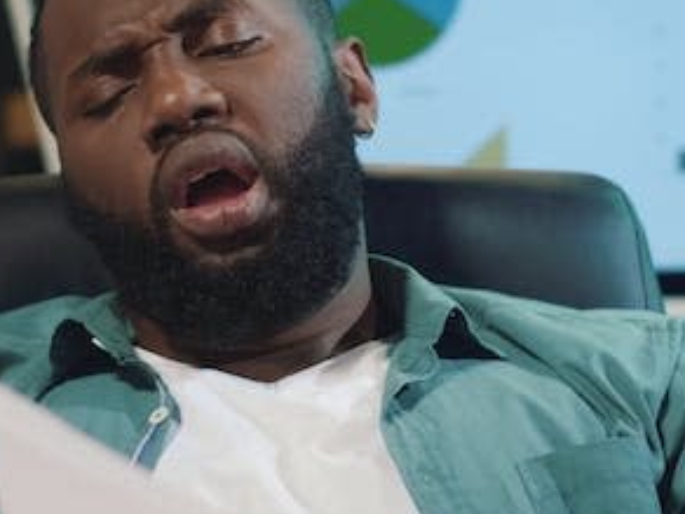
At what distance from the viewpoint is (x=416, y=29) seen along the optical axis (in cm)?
200

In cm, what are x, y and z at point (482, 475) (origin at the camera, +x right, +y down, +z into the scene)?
(9, 14, 140)

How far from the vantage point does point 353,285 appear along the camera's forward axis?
5.02 ft

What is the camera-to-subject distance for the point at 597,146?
200 centimetres

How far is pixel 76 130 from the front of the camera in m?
1.47

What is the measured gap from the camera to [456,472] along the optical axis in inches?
54.7

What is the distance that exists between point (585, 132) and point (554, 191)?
0.43 m

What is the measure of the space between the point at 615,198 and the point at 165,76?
0.36 metres

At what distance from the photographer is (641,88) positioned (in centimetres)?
200

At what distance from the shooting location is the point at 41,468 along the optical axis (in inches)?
27.0

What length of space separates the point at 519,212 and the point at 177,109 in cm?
30

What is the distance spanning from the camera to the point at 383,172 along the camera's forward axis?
1631 mm

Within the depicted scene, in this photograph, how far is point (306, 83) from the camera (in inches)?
58.6

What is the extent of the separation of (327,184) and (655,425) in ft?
0.90

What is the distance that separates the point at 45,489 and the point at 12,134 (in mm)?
2625

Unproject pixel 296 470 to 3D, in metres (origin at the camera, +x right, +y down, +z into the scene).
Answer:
(-0.03, 0.14, 1.38)

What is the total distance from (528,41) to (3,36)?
7.07 feet

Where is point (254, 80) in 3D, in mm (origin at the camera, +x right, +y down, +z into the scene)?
(-59, -118, 1455)
